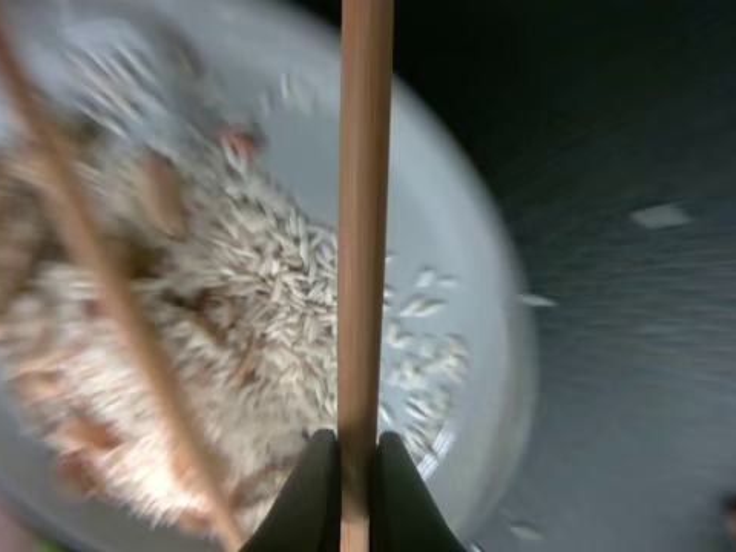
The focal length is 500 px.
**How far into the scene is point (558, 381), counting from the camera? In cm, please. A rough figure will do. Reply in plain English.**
From the lens, point (558, 381) is about 14 cm away.

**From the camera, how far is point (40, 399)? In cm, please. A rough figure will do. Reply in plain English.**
The distance from the camera to point (40, 399) is 16 cm.

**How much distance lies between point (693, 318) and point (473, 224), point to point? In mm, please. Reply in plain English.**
The 3D distance between point (693, 318) and point (473, 224) comes to 61 mm.

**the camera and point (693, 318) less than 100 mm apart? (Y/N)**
N

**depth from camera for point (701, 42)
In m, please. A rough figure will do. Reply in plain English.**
The depth of point (701, 42) is 0.10 m.

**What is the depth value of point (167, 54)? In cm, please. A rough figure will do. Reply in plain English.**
The z-distance from the camera to point (167, 54) is 11 cm.

